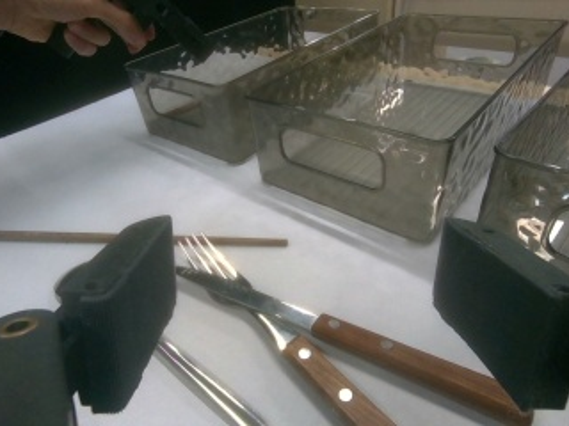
Input: Please report the distance between the lens and the fork near <320, 373>. A rough figure will do.
Output: 7 inches
Input: How long would a straight line from the fork near <320, 373> to the spot at <233, 192> be? A rough figure will do.
Output: 7 inches
Input: Straight-line distance, the spot at <299, 78> to the spot at <98, 238>? A rough figure will do.
Output: 8 inches
Input: How far from the camera would you say the spot at <98, 238> is? A rough figure will do.
Output: 11 inches
Input: Give me the range from the camera to the spot at <178, 203>. A rough figure will do.
Output: 13 inches
Input: Checking: how far is the spot at <299, 78> from my camera right now? A rough figure will do.
Output: 13 inches
Input: From the camera, how far is the spot at <532, 247>? A rough figure will do.
Output: 8 inches
